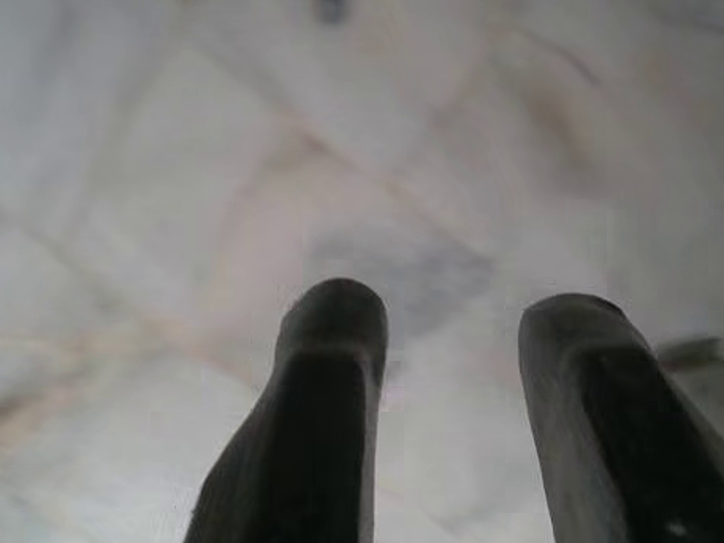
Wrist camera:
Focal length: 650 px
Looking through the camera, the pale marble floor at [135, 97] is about 65.8 centimeters away.
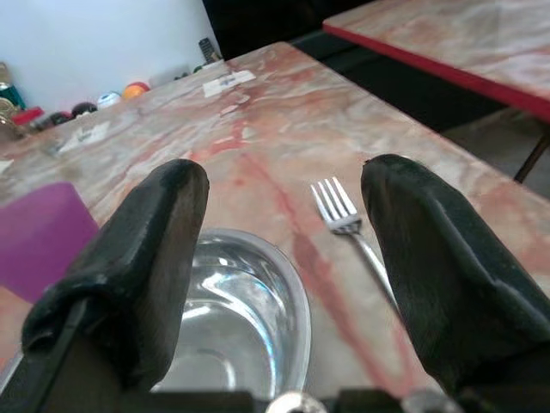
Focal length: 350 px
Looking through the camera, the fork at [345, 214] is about 23.8 centimeters away.
